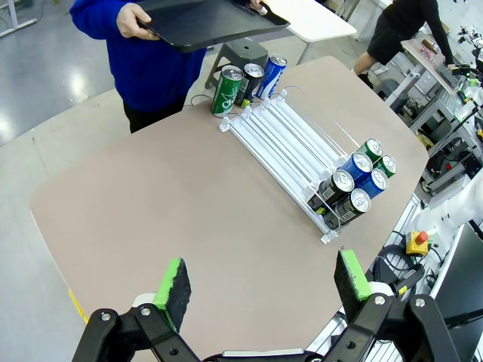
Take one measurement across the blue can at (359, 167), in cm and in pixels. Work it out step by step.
True size ≈ 5.1 cm
Edges: (350, 158), (367, 175)
Apparent size = √((367 − 350)² + (175 − 158)²) = 24 px
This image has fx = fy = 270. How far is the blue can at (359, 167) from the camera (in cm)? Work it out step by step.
Depth = focal length × true size ÷ apparent size = 270 × 5.1 ÷ 24 = 57.4 cm
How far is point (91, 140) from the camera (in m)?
1.474
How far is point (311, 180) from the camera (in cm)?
65.8
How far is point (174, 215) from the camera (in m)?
0.528
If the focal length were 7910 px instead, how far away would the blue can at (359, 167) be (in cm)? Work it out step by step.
Depth = focal length × true size ÷ apparent size = 7910 × 5.1 ÷ 24 = 1680.9 cm
